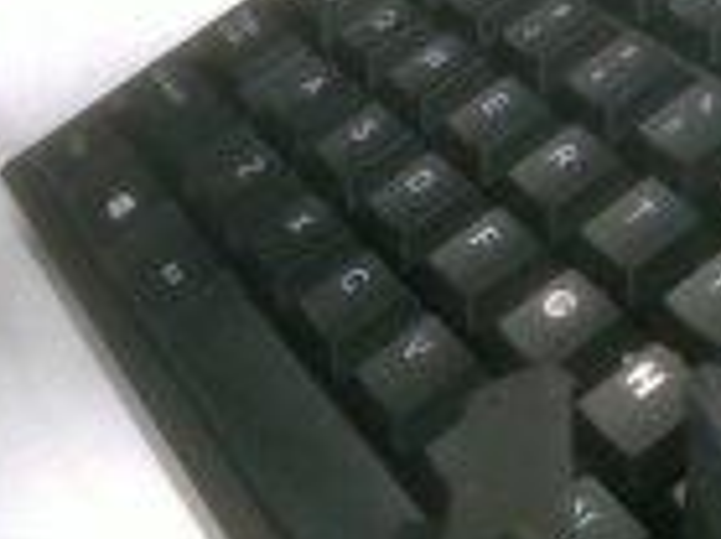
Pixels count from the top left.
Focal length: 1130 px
Input: I want the depth gap: how far behind the point at (484, 251) is the point at (23, 235), in mm?
Output: 78 mm
Input: Depth estimate for the point at (552, 277), please. Measure in mm.
Output: 165 mm
Input: The point at (542, 251) and the point at (158, 469): how much farther off is the second one, in mm?
Output: 27 mm
Input: Find the distance between the point at (267, 484) and the camera. Measure in mm.
Output: 160 mm
Input: How distant is the point at (158, 469) from the point at (23, 235), in mm?
Output: 76 mm
Input: Please report the distance between the lens and the point at (573, 189). Measure in mm.
Output: 171 mm
